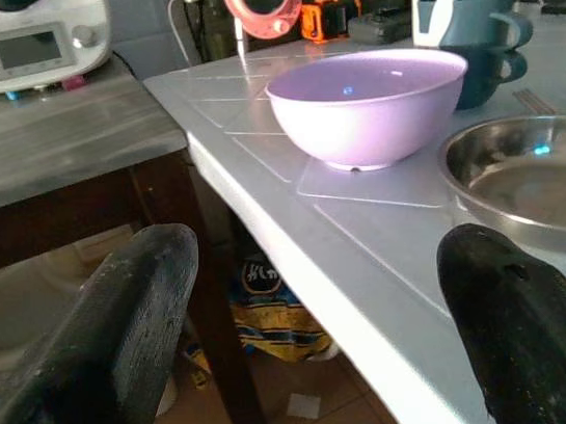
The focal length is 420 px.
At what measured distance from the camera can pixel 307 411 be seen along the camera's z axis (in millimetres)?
901

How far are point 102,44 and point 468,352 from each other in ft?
2.55

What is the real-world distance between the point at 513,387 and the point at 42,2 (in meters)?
0.85

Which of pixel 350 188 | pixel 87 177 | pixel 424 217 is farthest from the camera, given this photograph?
pixel 87 177

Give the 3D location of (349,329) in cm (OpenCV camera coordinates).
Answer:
(3.3, 5.8, 20.5)

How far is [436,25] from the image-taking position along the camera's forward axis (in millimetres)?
344

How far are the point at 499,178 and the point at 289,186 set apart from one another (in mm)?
140

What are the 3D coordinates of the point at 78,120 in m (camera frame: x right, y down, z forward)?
(-0.261, -0.117, 0.547)

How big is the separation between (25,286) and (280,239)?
2.871 ft

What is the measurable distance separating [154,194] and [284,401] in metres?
0.64

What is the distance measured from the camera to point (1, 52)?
682 mm

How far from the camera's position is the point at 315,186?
11.95 inches

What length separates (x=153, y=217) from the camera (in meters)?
0.49

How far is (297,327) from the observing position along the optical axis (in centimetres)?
84.9

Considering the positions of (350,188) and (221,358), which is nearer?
(350,188)

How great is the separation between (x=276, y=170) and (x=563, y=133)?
0.20m

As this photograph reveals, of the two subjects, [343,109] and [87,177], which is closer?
[343,109]

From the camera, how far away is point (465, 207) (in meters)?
0.23

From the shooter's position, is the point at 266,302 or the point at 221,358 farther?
the point at 266,302

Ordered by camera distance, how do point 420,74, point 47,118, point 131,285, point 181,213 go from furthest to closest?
point 47,118
point 181,213
point 420,74
point 131,285

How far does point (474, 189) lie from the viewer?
0.26 metres

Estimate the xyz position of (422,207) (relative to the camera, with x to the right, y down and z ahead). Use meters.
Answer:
(0.085, -0.003, 0.256)

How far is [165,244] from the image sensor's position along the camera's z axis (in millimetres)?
85
